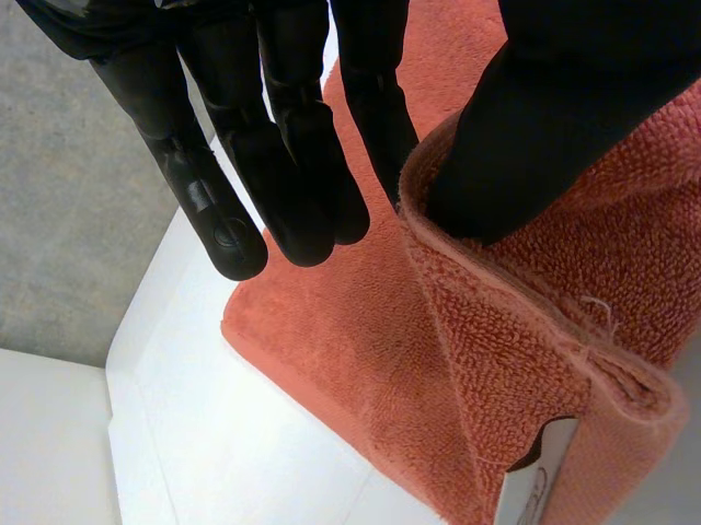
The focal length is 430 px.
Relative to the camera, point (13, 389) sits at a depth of 0.499 m.
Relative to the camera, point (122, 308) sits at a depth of 0.644 m.
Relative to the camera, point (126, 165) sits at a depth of 0.592 m.
